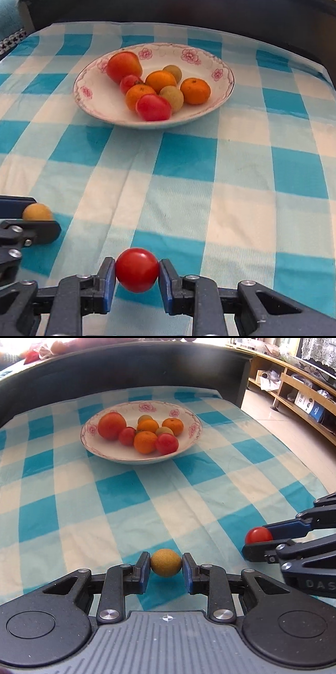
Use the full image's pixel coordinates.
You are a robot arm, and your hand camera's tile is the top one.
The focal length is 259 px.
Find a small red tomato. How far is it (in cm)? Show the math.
Location: (137, 269)
Endpoints: (137, 247), (137, 292)
Size in the image = 292 - 247 = 45 px
Actual size ≈ 2.5 cm
Depth = focal length * actual size / size in the image = 259 * 2.5 / 45 = 14.4 cm
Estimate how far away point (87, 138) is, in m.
0.267
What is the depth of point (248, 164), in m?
0.222
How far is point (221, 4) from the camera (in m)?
0.278
